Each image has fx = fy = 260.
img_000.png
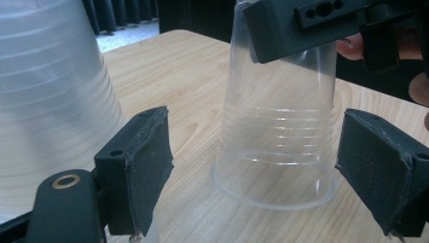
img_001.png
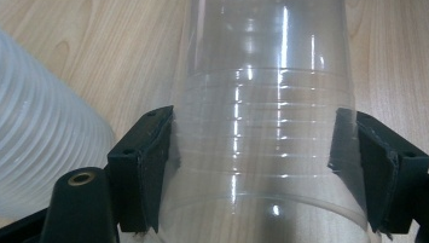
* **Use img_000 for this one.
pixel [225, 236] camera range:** 19.0 cm
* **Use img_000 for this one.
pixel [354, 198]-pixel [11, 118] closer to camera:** pixel [11, 118]
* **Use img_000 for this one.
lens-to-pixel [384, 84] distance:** 99.3 cm
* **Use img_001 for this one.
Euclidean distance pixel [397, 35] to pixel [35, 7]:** 30.0 cm
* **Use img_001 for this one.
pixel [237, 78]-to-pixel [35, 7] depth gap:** 17.1 cm
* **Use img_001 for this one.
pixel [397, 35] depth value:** 17.7 cm
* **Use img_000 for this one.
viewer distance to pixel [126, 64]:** 41.3 cm
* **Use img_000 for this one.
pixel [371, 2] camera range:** 8.8 cm
